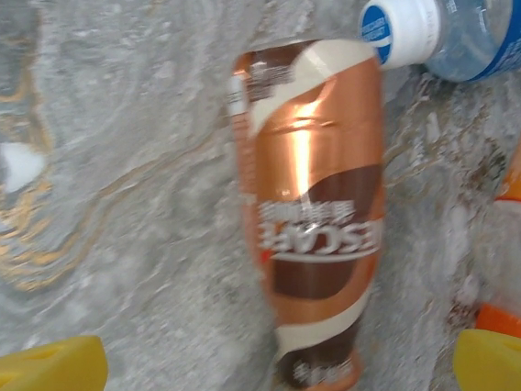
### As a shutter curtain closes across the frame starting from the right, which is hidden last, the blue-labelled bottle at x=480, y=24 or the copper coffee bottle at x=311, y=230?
the copper coffee bottle

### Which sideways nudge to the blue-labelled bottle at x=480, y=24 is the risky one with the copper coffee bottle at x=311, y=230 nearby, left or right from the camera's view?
left

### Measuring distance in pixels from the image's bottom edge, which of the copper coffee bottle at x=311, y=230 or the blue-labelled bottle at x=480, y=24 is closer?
the copper coffee bottle

